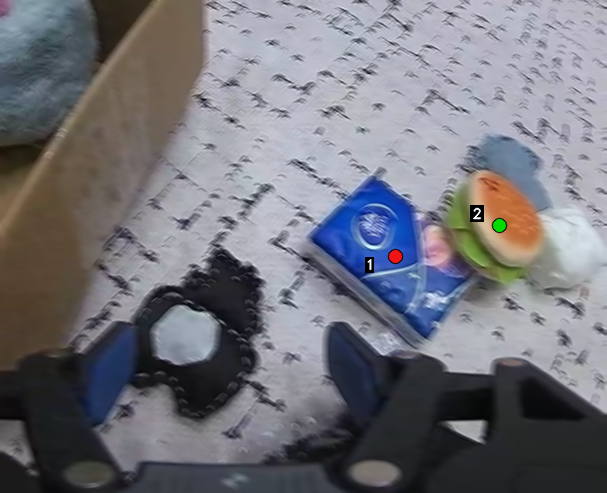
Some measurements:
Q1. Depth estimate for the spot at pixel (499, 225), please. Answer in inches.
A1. That's 7.9 inches.

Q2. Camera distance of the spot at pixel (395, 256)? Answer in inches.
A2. The depth is 8.3 inches.

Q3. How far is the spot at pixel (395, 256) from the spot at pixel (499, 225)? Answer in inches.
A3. Somewhere around 1.9 inches.

